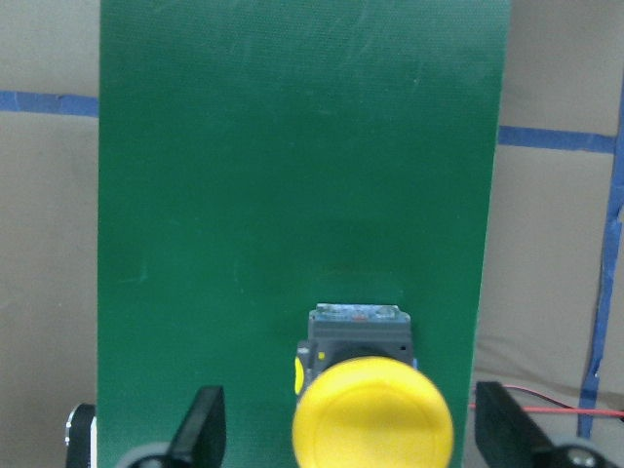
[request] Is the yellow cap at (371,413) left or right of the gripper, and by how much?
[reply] 0.5cm right, more or less.
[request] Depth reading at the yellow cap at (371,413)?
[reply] Somewhere near 13.0cm.
